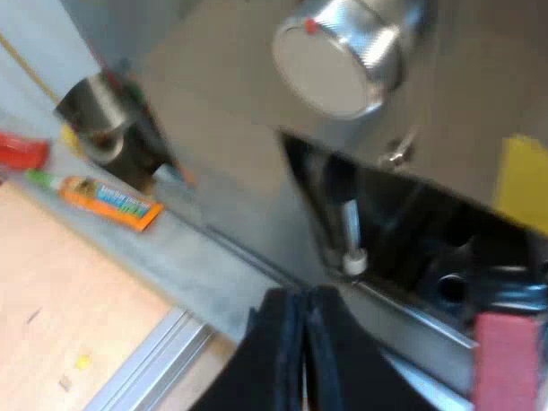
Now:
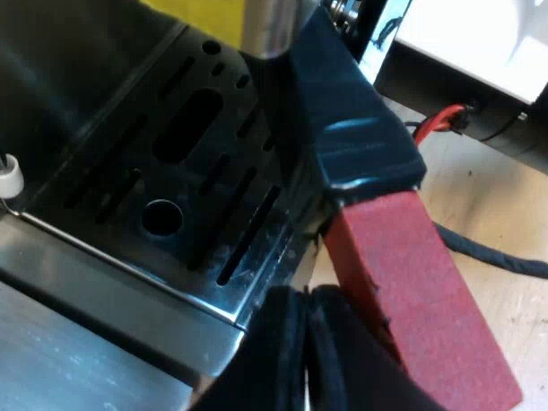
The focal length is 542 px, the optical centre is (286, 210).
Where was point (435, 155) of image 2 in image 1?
out of view
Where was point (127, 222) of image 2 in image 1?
[428, 292]
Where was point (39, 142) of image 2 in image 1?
[371, 235]
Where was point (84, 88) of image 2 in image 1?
[398, 197]
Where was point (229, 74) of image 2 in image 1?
hidden
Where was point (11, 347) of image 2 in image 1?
hidden
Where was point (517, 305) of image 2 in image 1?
out of view
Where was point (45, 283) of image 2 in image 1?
[375, 331]
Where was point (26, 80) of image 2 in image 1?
[373, 201]
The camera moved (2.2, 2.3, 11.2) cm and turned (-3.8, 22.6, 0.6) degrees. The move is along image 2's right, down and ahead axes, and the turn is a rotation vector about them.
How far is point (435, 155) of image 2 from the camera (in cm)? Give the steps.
Match in image 1: out of view, so can't triangulate
Estimated depth ≈ 38.3 cm
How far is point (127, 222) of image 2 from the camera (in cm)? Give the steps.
Match in image 1: (428, 292)
Lens distortion: small
Corrected for the turn = (428, 292) rotated by (3.8, -22.6, -0.6) degrees = (211, 253)
Disparity in x = 211 - 127 = 84 px
Pixels from centre = 211 - 286 = -75 px
Depth = (focal length * move right - pixels from centre * move ahead) / disparity = (542 * 2.2 - (-75) * 11.2) / 84 = (1192.4 - (-840)) / 84 = 2032.4 / 84 = 24.2 cm
